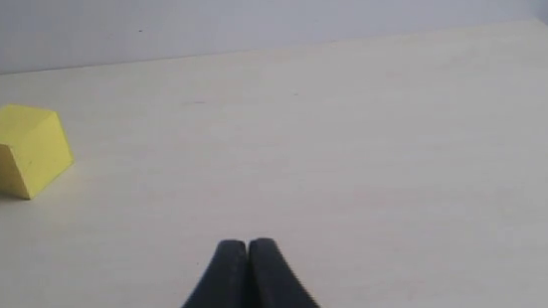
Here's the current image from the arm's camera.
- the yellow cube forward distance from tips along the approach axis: 294 mm
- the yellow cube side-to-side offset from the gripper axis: left by 189 mm
